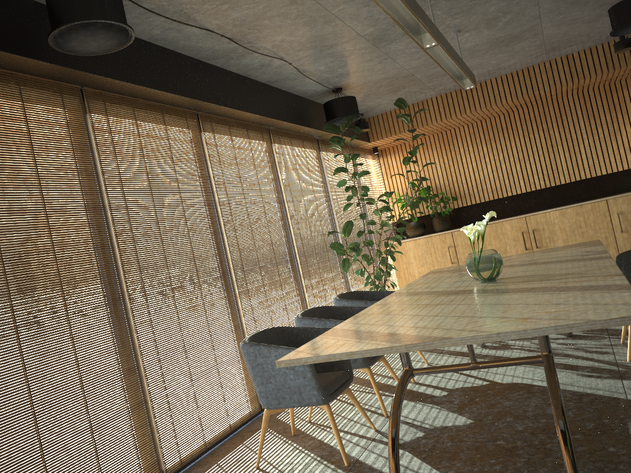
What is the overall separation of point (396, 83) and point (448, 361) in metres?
3.96

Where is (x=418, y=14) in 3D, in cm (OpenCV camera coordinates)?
(71, -154, 382)

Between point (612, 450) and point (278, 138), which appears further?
point (278, 138)

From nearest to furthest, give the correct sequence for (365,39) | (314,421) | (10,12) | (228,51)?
(10,12)
(314,421)
(228,51)
(365,39)

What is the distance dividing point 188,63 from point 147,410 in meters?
3.08

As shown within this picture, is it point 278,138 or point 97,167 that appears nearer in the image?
point 97,167

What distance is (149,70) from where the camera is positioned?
4.60 meters

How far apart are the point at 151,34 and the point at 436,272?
3.75m

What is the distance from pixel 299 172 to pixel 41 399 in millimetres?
4661

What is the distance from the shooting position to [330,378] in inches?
162

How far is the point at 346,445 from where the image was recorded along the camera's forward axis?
4.13 metres

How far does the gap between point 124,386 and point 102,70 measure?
2.33 metres

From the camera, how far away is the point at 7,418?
125 inches

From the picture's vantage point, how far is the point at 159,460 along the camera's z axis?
4171 mm

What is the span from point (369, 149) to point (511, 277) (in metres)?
6.28

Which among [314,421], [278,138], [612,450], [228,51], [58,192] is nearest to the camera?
[612,450]

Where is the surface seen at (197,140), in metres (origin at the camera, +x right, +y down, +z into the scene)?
(-1.16, -0.94, 5.43)

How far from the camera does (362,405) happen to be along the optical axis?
16.5ft

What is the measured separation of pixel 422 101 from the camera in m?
9.24

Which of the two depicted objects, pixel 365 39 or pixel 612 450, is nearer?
pixel 612 450

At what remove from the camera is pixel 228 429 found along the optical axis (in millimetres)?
4938

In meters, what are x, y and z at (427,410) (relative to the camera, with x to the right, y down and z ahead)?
(0.91, 1.42, 4.49)

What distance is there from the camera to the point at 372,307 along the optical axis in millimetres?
4390
